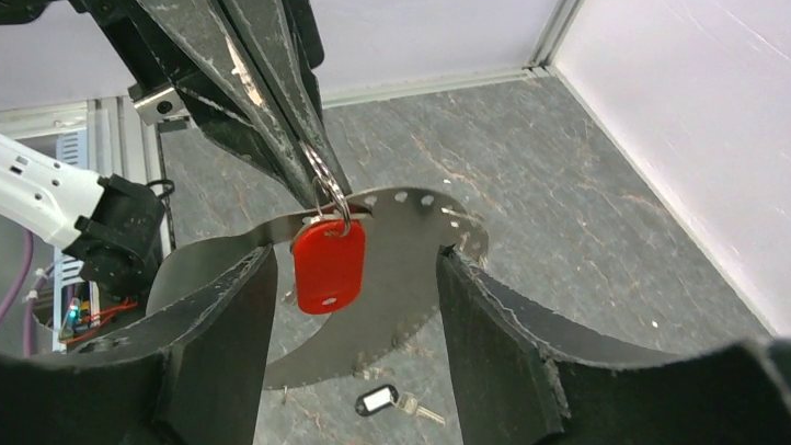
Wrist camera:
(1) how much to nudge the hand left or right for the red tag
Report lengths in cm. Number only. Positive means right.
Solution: -0.8
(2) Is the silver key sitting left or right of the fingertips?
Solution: right
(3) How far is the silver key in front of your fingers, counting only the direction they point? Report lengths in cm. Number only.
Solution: 7.0
